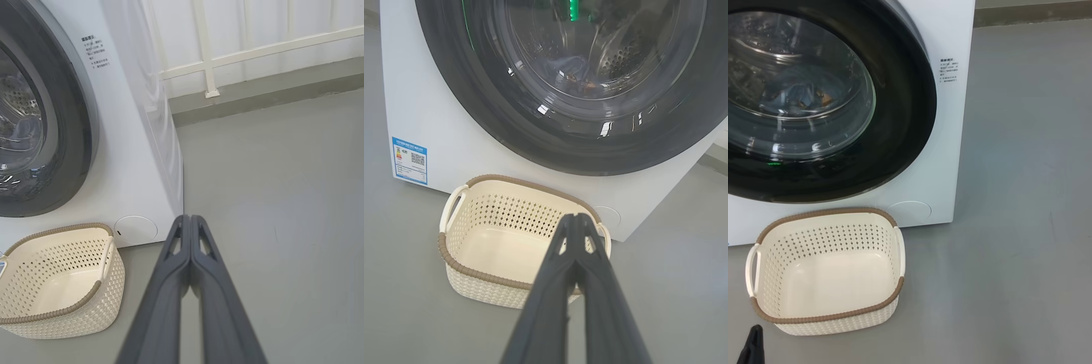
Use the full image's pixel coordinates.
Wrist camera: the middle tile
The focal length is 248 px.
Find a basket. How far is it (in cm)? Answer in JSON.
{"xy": [497, 238], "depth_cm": 54.4}
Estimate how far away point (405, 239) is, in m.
0.46
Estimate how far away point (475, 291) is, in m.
0.39
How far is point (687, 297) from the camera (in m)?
0.64
